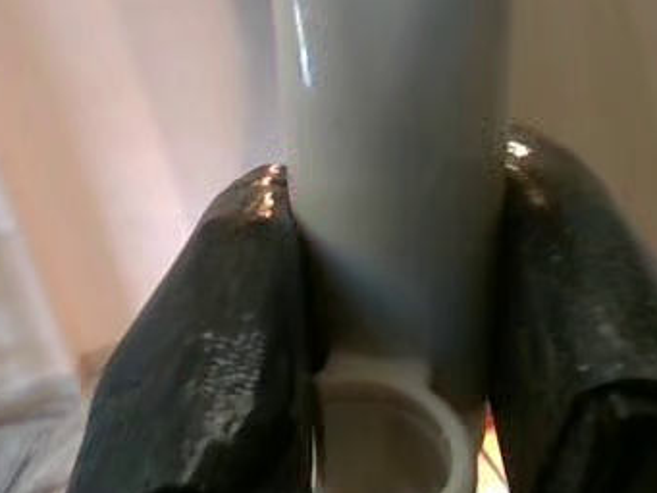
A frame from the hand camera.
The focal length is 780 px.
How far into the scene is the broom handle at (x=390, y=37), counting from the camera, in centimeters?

The estimated depth of the broom handle at (x=390, y=37) from the camera is 6.4 centimeters.

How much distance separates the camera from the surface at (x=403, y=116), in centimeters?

Measured from the camera, the surface at (x=403, y=116) is 6.6 centimeters away.

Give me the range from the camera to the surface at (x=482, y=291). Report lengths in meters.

The surface at (x=482, y=291) is at a depth of 0.073 meters.

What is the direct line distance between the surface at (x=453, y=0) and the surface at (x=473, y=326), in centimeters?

A string stretched from the surface at (x=453, y=0) to the surface at (x=473, y=326) would measure 3.0 centimeters.

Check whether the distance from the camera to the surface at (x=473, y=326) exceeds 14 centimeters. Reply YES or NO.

NO

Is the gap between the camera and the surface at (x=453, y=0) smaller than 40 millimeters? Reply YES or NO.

NO

